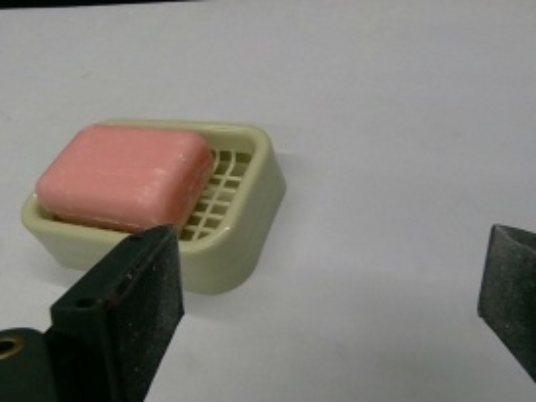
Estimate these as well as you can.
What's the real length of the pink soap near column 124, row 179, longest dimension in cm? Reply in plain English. It comes to about 7.8 cm.
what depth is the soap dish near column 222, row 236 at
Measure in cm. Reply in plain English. The depth is 18.3 cm.
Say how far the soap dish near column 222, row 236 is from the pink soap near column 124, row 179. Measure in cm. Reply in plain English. roughly 5.6 cm
